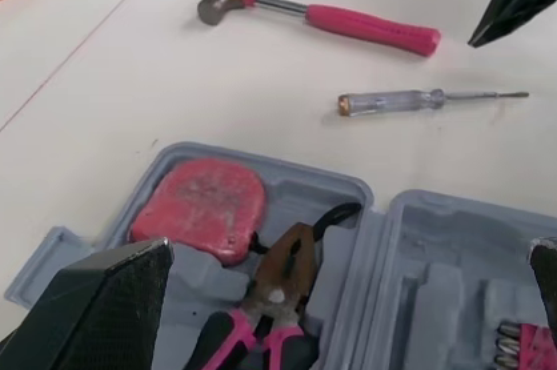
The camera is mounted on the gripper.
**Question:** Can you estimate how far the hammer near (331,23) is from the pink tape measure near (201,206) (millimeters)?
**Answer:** Approximately 203 mm.

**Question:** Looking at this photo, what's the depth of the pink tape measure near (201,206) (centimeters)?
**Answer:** It's roughly 26.6 cm from the lens.

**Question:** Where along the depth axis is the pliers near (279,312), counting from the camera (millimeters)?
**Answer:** That's 232 mm.

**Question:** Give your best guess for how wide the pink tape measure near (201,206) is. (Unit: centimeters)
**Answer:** 5.9 cm or so.

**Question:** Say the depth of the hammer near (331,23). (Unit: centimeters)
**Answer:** Approximately 39.5 cm.

